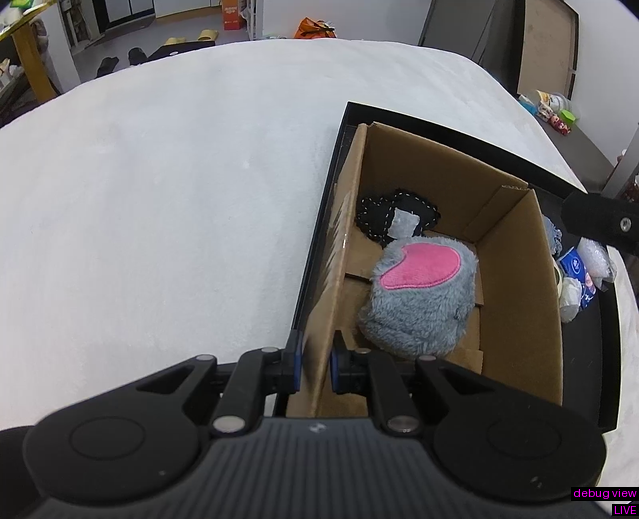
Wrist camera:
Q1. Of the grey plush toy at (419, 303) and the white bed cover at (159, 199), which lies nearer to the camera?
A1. the grey plush toy

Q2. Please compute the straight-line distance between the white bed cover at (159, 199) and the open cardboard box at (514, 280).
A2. around 336 mm

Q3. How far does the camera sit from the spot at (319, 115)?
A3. around 355 mm

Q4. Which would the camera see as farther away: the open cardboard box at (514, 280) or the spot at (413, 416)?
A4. the open cardboard box at (514, 280)

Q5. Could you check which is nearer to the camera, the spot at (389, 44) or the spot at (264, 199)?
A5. the spot at (264, 199)

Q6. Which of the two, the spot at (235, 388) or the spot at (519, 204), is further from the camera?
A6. the spot at (519, 204)

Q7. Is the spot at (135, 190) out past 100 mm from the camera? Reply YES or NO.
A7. YES

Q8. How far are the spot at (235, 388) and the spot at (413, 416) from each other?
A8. around 47 mm

